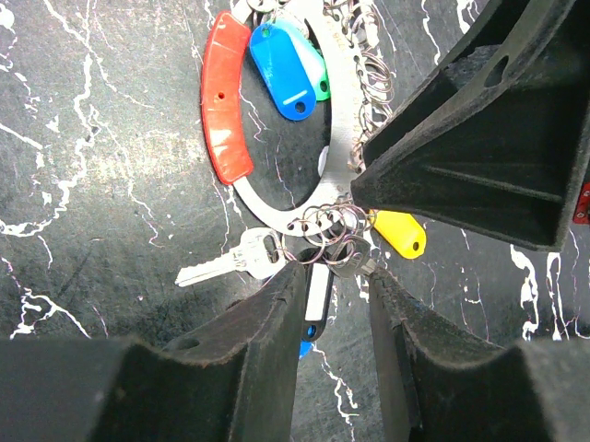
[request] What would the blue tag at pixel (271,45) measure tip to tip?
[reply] 1.9in
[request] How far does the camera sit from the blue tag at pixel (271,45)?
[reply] 7.6in
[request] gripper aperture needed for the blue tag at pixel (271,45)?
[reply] 0.8in
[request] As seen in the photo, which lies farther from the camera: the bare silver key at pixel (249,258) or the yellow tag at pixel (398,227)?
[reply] the yellow tag
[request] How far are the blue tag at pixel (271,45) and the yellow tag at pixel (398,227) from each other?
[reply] 4.7in
